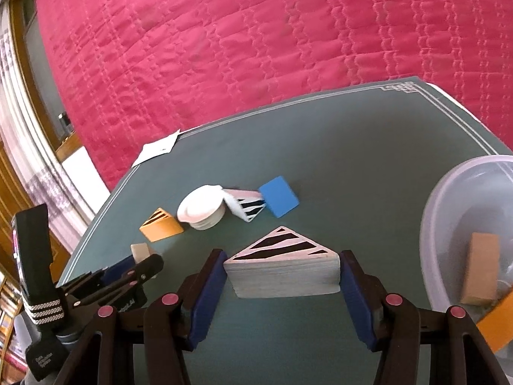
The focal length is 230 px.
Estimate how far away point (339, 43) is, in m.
0.440
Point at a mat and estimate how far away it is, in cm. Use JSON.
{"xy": [356, 149], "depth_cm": 30.0}
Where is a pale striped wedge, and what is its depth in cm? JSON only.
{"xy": [284, 269], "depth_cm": 10.7}
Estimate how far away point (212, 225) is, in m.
0.268
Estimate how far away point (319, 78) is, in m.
0.501
